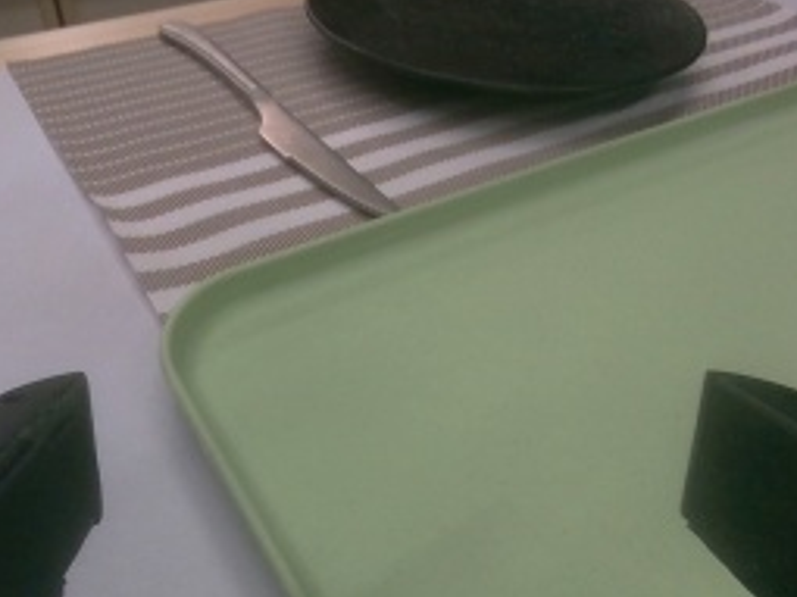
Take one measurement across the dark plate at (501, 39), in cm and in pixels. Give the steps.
Physical size ≈ 19.1 cm
Opposite edges: (329, 39), (704, 39)
Size in pixels = 704 - 329 = 375 px
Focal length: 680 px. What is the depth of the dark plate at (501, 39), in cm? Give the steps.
Distance from the camera = focal length * physical size / size in pixels = 680 * 19.1 / 375 = 34.6 cm
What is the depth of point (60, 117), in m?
0.313
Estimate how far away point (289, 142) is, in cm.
29.7
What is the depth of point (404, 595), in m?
0.159
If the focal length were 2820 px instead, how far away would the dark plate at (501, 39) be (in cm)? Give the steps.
Distance from the camera = focal length * physical size / size in pixels = 2820 * 19.1 / 375 = 143.6 cm
